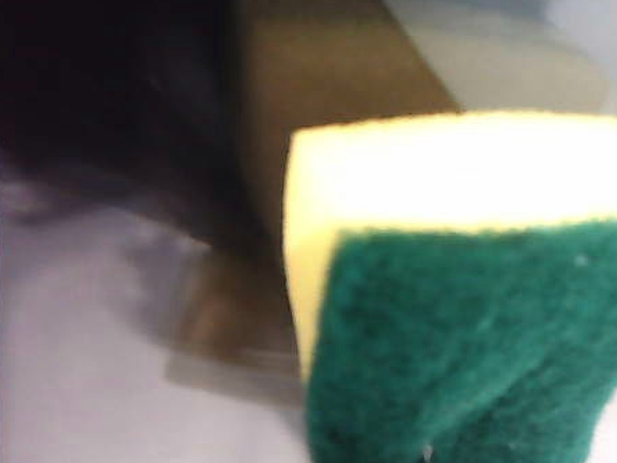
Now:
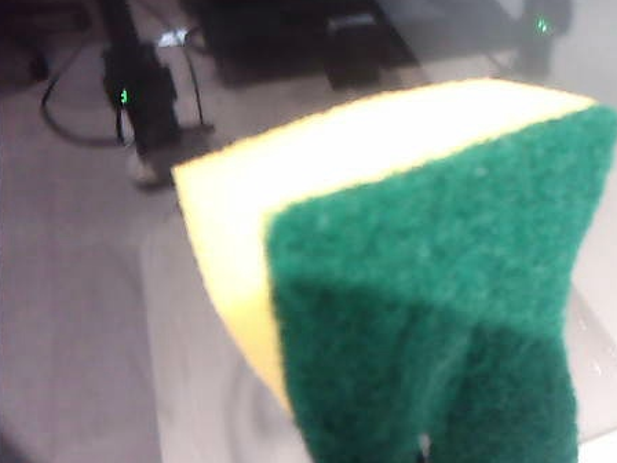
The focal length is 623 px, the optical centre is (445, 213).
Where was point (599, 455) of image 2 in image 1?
out of view
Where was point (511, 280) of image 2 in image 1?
moved
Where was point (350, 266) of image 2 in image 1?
moved
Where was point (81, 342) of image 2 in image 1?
out of view
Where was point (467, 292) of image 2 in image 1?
moved
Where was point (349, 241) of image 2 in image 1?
moved
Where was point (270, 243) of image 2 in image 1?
moved
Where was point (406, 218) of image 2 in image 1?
moved
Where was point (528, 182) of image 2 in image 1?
moved
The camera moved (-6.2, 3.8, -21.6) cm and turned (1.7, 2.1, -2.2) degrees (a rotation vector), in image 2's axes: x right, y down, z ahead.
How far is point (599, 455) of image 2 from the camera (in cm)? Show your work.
In image 1: out of view, so can't triangulate
Depth ~ 63.1 cm
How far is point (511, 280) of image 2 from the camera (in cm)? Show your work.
In image 1: it moved, so can't triangulate
Depth ~ 8.9 cm
